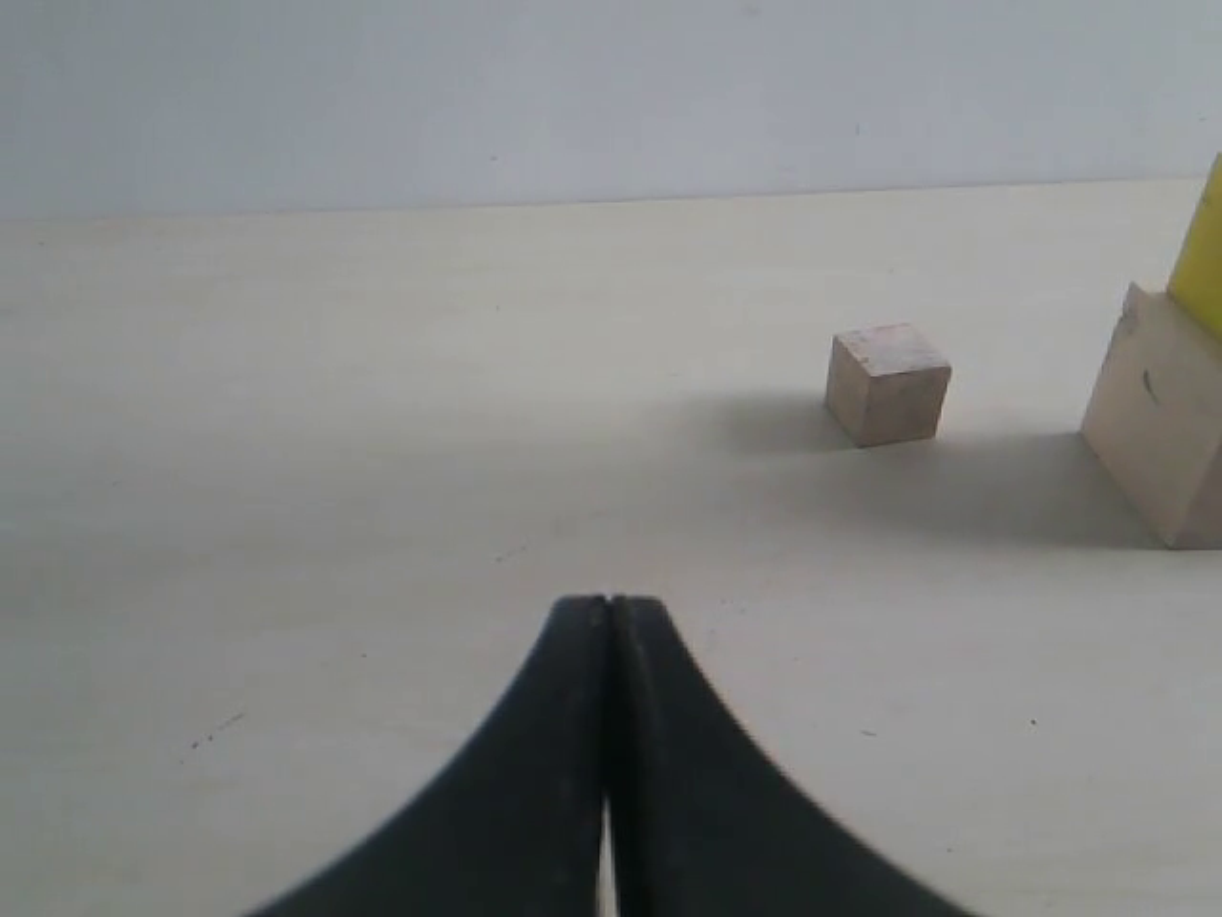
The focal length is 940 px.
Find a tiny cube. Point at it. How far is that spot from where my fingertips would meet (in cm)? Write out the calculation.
Where the fingertips would meet: at (620, 666), depth ≈ 12.0 cm
Tiny cube: at (888, 379), depth ≈ 41.6 cm
Forward = object depth - fingertip depth = 41.6 - 12.0 = 29.6 cm
Right of the fingertips ≈ 12.2 cm
Down from the fingertips ≈ -4.8 cm
Total distance = √(forward² + right² + down²) = √(29.6² + 12.2² + (-4.8)²) = 32.4 cm
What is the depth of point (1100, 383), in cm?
42.6
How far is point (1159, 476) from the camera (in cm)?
38.5
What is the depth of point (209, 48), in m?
0.589
